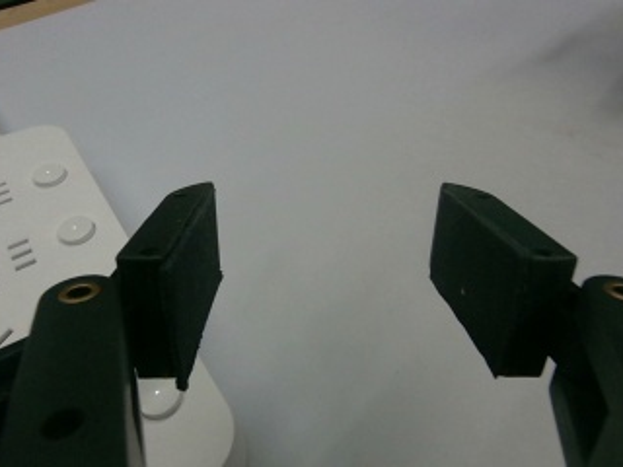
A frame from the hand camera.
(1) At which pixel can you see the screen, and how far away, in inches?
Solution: I can't spot any screen.
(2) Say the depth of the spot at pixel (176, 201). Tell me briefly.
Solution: Seen from the camera, the spot at pixel (176, 201) lies at a depth of 3.8 in.
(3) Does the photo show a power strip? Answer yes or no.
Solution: Yes.
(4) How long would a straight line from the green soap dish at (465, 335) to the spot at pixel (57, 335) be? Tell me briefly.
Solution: No green soap dish in view, so I can't say.
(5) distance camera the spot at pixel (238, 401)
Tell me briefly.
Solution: The depth of the spot at pixel (238, 401) is 6.4 in.
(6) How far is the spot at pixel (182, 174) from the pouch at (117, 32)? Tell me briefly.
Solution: This photo doesn't show any pouch.
